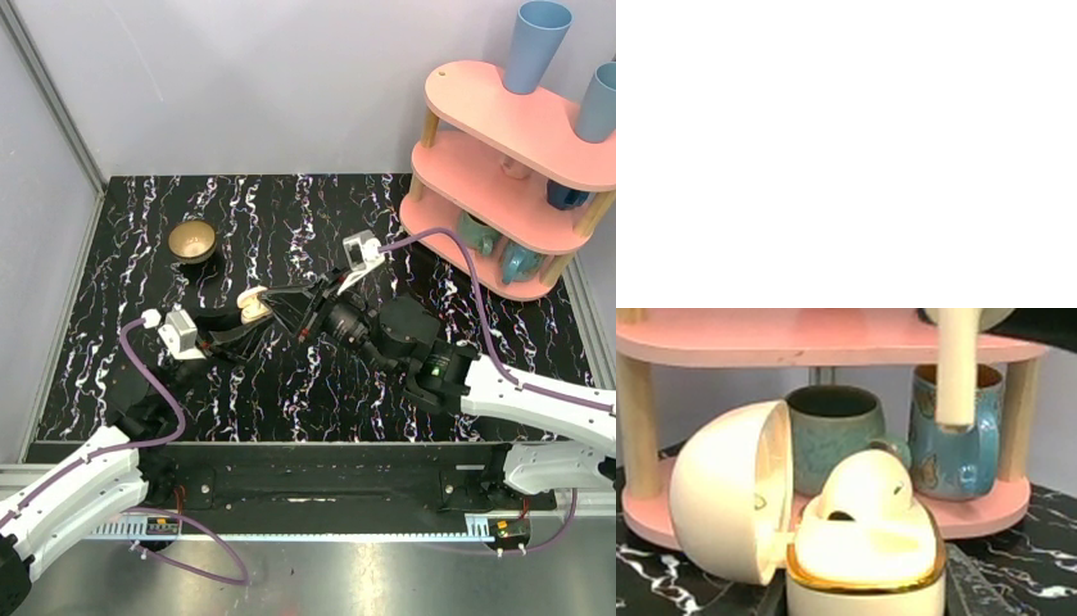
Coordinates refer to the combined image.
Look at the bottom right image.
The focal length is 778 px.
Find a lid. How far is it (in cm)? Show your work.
Pixel: (728, 493)
Edges: (726, 414), (735, 581)
Size in pixels = √((735 − 726)² + (581 − 414)²) = 167 px
True size ≈ 2.3 cm
Distance = focal length × true size / size in pixels = 778 × 2.3 / 167 = 10.7 cm
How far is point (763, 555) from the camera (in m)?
0.104
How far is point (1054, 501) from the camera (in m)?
0.813
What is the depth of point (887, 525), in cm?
10.5
